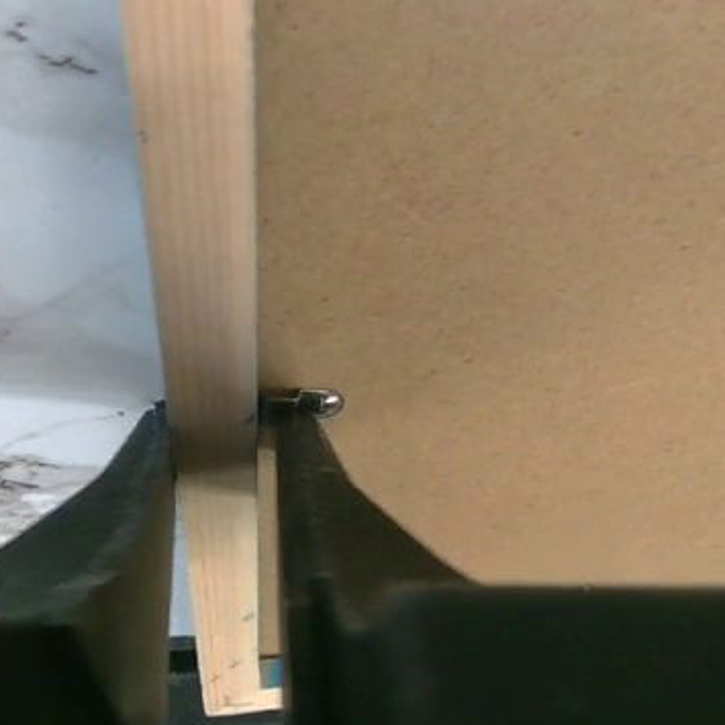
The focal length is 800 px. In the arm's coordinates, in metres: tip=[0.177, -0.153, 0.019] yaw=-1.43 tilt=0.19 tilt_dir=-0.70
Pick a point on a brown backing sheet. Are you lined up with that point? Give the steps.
Brown backing sheet: pixel (591, 84)
Where the gripper would land: (238, 435)
Error right in the picture ≈ 0.053 m
Error up in the picture ≈ 0.063 m
Picture right, in the arm's axes = (cos(yaw), sin(yaw)) = (cos(-1.43), sin(-1.43)) = (0.140, -0.990)
Picture up, in the arm's axes = (-sin(yaw), cos(yaw)) = (0.990, 0.140)
Move = error right × picture right + error up × picture up = 0.053 × (0.140, -0.990) + 0.063 × (0.990, 0.140) = (0.070, -0.044) m
Target = tip + move = (0.177, -0.153) + (0.070, -0.044) = (0.247, -0.197) m
Distance to move = √(0.070² + (-0.044)²) = 0.083 m
Lined up (within 0.02 m)? 0.083 ≥ 0.02, so no
